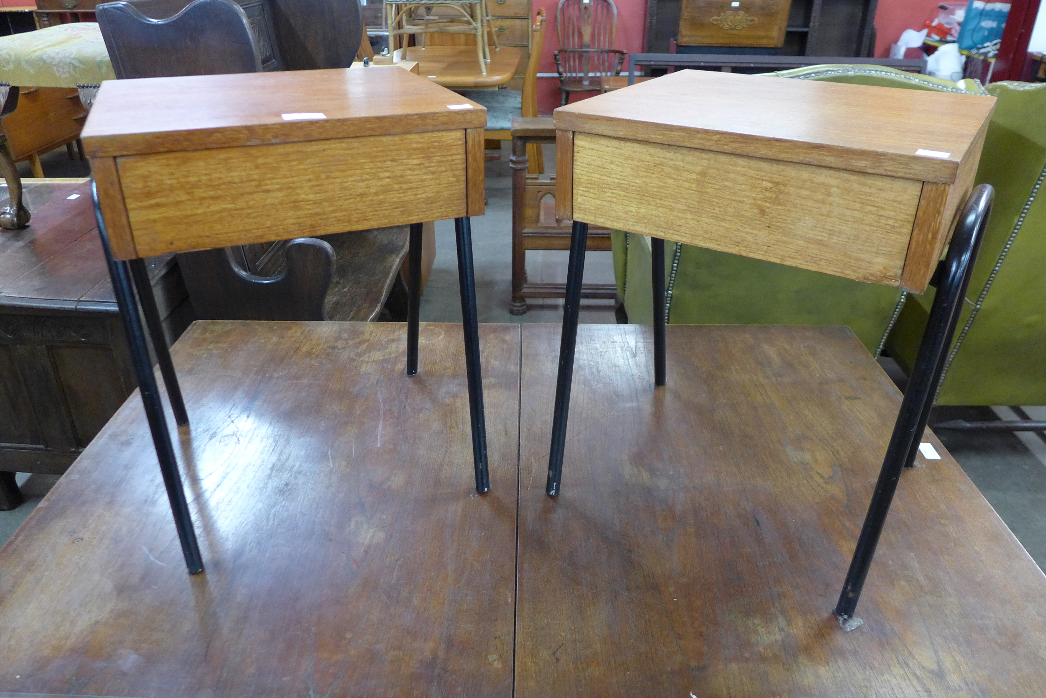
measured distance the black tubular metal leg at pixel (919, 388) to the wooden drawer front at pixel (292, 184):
63.1 centimetres
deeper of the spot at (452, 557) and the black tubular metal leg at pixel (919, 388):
The spot at (452, 557)
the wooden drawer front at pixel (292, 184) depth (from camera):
98.2 centimetres
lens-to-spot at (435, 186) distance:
104.6 centimetres
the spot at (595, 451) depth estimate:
131.7 centimetres
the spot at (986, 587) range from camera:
108.3 centimetres
